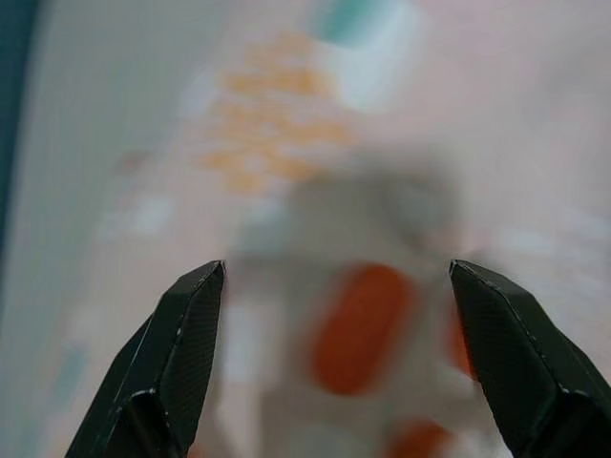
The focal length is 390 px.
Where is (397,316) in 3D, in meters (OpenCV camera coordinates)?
(0.026, 0.026, 0.110)

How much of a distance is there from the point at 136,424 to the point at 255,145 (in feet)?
0.28

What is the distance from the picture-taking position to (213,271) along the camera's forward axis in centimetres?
10.2

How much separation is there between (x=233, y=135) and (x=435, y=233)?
72 millimetres

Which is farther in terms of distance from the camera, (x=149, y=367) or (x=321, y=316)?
(x=321, y=316)

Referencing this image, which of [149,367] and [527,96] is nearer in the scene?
[149,367]

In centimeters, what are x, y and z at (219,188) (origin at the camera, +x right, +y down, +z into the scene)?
(-2.9, -1.2, 12.9)

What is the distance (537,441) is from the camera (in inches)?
2.82

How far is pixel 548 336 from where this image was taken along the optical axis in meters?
0.07

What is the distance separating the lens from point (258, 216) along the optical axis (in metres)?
0.12

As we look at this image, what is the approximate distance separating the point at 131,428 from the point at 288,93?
98 millimetres

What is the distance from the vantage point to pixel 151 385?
0.07 m

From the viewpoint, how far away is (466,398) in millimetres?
101

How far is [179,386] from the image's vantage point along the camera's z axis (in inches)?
3.01

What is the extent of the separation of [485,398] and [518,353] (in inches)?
1.01

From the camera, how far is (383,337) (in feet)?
0.36

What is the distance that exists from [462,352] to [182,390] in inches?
2.82

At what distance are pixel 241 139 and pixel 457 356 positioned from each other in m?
0.09

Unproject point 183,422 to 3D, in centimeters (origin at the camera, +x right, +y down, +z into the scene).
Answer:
(-2.5, 4.0, 7.8)

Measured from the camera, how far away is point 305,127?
12.1 cm
